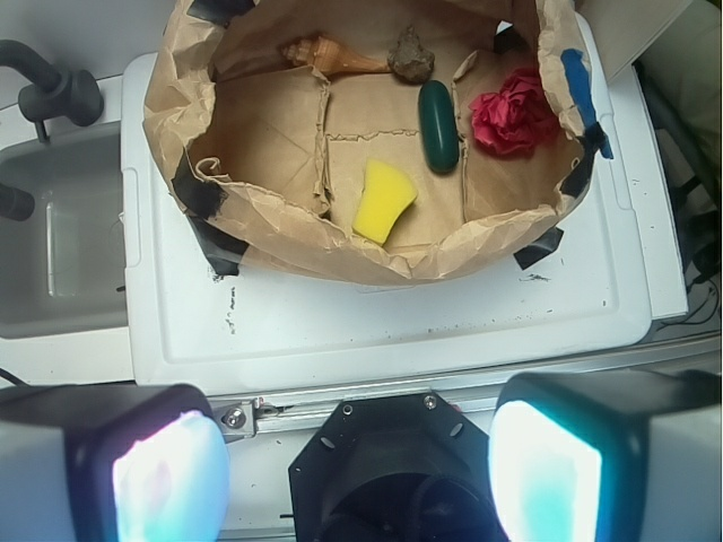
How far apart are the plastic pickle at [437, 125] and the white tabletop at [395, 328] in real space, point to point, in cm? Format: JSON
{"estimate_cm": 15.5}
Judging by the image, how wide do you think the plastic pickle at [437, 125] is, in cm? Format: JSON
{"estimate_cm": 2.6}
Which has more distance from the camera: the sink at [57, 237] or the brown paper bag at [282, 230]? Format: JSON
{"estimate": "sink"}
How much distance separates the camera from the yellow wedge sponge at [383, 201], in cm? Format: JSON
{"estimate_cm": 26.3}
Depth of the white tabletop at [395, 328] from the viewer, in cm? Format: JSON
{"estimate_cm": 28.3}
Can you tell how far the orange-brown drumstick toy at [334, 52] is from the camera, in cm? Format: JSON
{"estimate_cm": 28.2}
